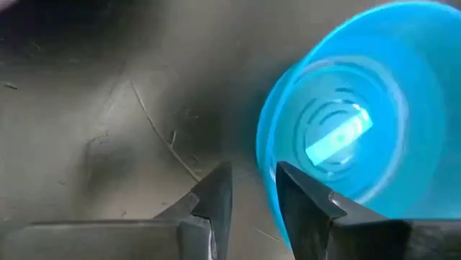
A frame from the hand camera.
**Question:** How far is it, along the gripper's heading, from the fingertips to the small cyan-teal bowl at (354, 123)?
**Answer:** 0.043 m

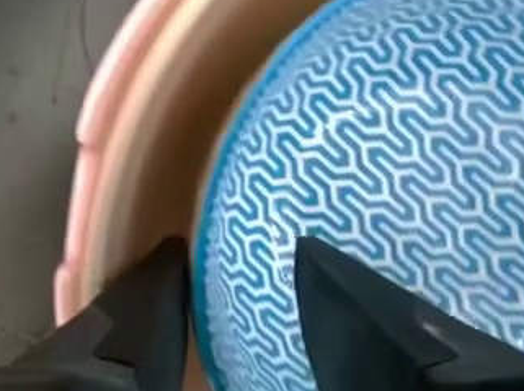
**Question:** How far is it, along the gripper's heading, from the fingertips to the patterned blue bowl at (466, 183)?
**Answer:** 0.006 m

